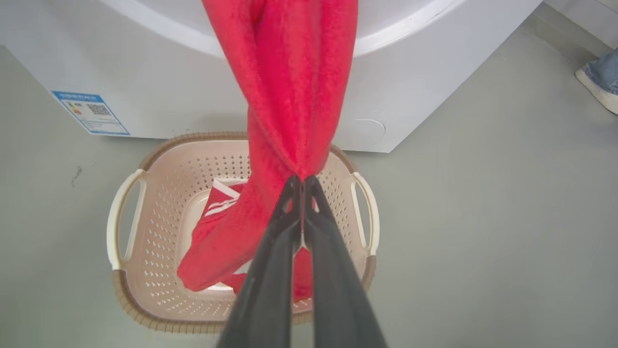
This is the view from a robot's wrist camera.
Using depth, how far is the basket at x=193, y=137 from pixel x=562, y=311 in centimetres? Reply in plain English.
I'd say 81.3 cm.
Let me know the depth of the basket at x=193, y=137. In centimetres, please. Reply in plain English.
Roughly 33.1 cm from the viewpoint.
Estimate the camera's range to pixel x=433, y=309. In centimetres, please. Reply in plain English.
I'd say 43.4 cm.
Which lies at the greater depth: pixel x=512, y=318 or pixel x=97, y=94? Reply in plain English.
Pixel x=512, y=318 is further away.
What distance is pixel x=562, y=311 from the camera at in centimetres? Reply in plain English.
Somewhere near 47.9 cm.
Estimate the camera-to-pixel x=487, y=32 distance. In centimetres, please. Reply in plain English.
It's 27.9 cm away.
